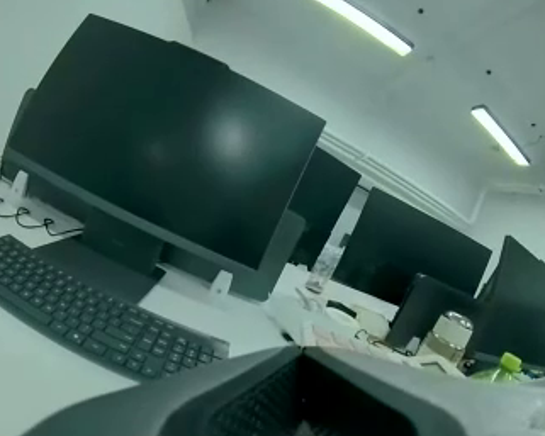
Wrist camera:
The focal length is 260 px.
Input: So how far is the surface at 449,114 from the surface at 376,104?
A) 3.3 ft B) 9.5 ft C) 5.6 ft
Output: A
Input: Give me the range from the camera to the surface at 474,65.
A) 6.5 ft B) 10.6 ft
Output: A
Input: Tell me how far into the scene the surface at 416,82 sits, measured from the camera.
A) 4.8 ft B) 2.7 ft C) 8.7 ft
Output: C
Input: Between the surface at 396,145 and the surface at 330,219, which is at greater depth?
A) the surface at 330,219 B) the surface at 396,145
Output: B
Input: How far is the surface at 474,65 away from the surface at 515,195?
A) 6.5 ft B) 15.2 ft C) 9.9 ft
Output: A
